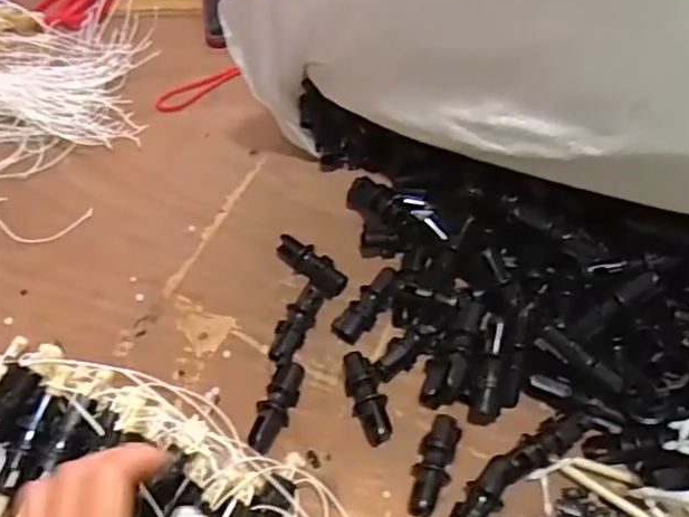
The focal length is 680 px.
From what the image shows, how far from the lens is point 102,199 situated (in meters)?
0.60

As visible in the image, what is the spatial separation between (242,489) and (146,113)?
1.302 feet

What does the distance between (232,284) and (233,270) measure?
0.043 feet

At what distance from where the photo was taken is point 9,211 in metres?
0.60

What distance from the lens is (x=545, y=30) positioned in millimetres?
408

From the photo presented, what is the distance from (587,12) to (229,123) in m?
0.36

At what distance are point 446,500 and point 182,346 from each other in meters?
0.22

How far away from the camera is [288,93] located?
0.60 meters

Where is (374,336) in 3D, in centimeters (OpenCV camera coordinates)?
(2.3, 6.0, 52.3)

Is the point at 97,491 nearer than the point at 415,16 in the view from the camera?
Yes

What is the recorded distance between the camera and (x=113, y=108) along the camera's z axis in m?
0.66

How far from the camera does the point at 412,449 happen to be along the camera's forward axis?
0.46 meters

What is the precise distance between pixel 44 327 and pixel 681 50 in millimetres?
473

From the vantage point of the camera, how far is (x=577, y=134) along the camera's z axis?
0.43m

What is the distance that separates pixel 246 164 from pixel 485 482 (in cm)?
34.6

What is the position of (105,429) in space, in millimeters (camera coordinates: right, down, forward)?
(-143, 102, 401)

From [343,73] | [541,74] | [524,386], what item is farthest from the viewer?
[343,73]

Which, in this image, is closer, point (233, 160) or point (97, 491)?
point (97, 491)

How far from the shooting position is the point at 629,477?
44.1 cm

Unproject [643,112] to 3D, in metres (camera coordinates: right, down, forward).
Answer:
(0.168, -0.082, 0.394)

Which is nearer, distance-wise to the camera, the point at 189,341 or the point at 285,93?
the point at 189,341

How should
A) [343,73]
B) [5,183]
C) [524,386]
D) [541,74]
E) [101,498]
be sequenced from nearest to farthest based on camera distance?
1. [101,498]
2. [541,74]
3. [524,386]
4. [343,73]
5. [5,183]

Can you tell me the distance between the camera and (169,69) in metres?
0.70
